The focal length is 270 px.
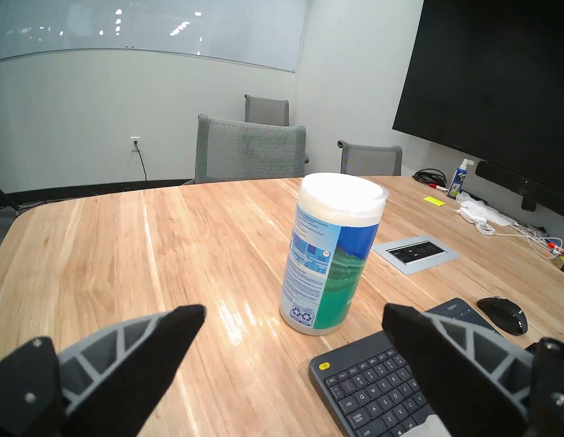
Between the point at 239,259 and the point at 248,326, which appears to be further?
the point at 239,259

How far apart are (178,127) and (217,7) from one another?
105.8cm

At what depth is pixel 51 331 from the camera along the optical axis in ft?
1.008

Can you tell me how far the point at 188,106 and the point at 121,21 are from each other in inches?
33.55

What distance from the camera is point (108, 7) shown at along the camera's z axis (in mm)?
1693

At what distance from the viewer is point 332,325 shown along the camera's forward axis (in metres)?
0.363

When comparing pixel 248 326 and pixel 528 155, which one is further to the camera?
pixel 528 155

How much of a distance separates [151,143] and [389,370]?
252.9cm

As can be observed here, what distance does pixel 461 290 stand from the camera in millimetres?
520

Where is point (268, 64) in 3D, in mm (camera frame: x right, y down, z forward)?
(-126, -1431, 2451)

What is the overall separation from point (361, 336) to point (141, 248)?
1.404ft

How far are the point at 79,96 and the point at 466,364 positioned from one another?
2647 millimetres

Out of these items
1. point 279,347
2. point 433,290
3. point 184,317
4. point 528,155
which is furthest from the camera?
point 528,155

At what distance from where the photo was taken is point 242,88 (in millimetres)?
2440

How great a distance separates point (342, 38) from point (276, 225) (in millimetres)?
2003

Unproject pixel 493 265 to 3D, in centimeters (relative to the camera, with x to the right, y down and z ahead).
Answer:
(57.2, 12.3, 63.9)

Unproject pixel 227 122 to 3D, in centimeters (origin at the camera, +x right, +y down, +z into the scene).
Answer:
(-21.7, -38.3, 106.6)

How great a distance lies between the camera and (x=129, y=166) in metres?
2.312

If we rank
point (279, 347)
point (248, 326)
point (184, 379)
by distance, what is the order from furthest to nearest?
1. point (248, 326)
2. point (279, 347)
3. point (184, 379)

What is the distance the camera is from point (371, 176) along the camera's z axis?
1.276m

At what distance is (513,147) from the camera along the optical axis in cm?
98.1

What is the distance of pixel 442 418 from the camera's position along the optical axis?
0.065 m
